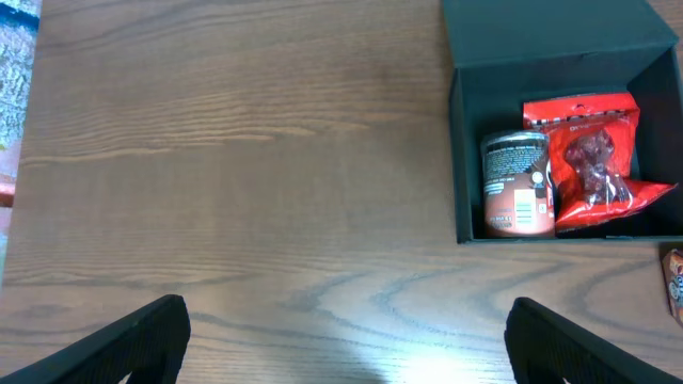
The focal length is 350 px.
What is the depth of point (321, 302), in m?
0.42
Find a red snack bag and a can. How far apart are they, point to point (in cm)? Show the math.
Red snack bag: pixel (589, 123), depth ~ 35.7 cm
Can: pixel (518, 182), depth ~ 33.2 cm
Difference in the image plane ~ 10.8 cm
Depth difference = 35.7 - 33.2 = 2.5 cm
Total distance = sqrt(difference in the image plane**2 + depth difference**2) = sqrt(10.8**2 + 2.5**2) = 11.1 cm
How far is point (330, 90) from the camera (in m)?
0.47
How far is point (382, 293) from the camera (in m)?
0.41
